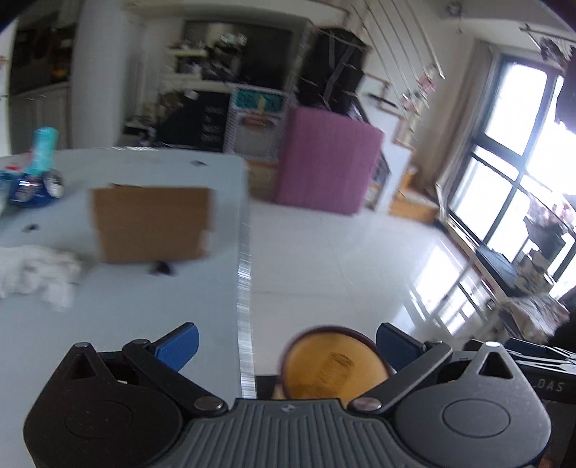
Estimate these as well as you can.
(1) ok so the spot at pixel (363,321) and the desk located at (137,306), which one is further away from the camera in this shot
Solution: Probably the spot at pixel (363,321).
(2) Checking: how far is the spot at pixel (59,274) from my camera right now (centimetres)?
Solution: I'd say 22.7 centimetres.
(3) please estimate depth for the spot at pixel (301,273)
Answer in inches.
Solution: Around 60.7 inches.
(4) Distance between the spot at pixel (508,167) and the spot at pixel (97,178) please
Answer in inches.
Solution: About 115.6 inches, straight-line.
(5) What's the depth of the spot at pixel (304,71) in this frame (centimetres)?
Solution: That's 158.0 centimetres.
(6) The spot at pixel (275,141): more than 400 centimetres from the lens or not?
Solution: nope
